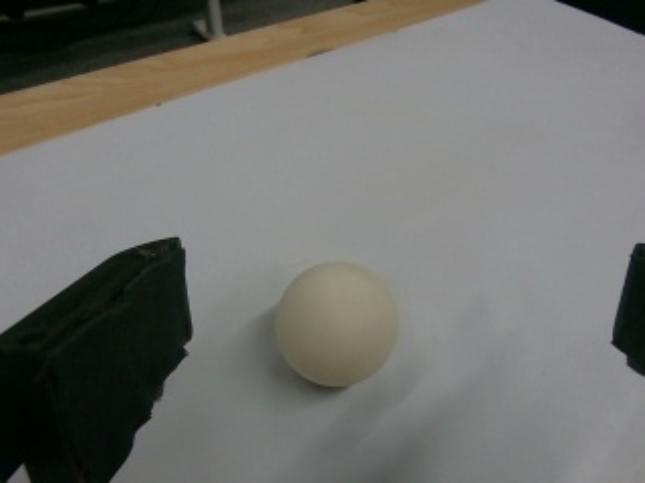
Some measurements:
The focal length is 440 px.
Query: Estimate how far from the lens the surface at (593, 262) is.
Result: Somewhere near 19.1 centimeters.
Query: From the small cream ball at (337, 325), how far is the surface at (345, 333)?
Result: 0.3 centimeters
Query: Tell me which of the surface at (238, 266) and the small cream ball at (337, 325) sits nearer to the lens.
Result: The small cream ball at (337, 325) is closer to the camera.
Query: Compute the norm of the vector from the surface at (593, 262) to the surface at (162, 135).
Result: I get 22.6 centimeters.
Query: How far are the surface at (508, 123) and the surface at (470, 125) from each other?
Result: Looks like 2.6 centimeters.
